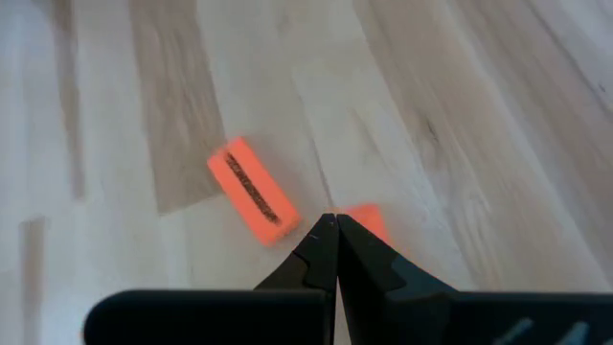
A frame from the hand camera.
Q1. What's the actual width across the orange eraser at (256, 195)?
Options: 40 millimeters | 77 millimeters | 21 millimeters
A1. 21 millimeters

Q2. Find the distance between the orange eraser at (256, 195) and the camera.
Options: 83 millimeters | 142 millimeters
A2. 142 millimeters

